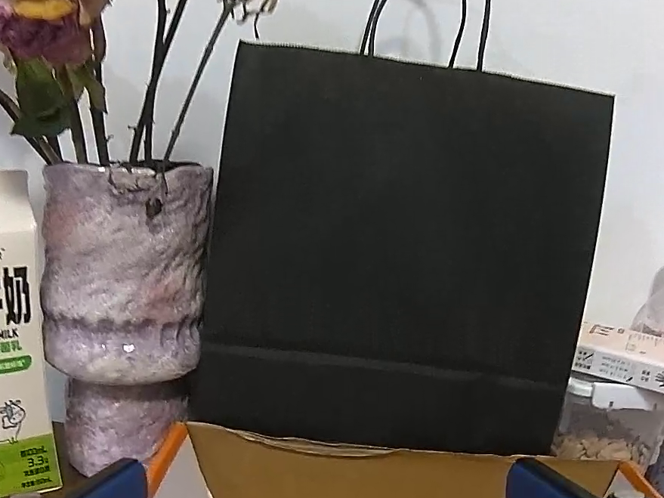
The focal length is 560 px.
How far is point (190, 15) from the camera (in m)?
0.409
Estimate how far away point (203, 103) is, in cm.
43.2
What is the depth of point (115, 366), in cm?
35.6
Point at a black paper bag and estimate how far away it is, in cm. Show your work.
Location: (407, 217)
Edges: (211, 232), (589, 278)
Size in the image = sqrt((589 - 211)^2 + (278 - 232)^2) = 381 px
True size: about 24.8 cm
Depth = focal length * true size / size in the image = 560 * 24.8 / 381 = 36.5 cm
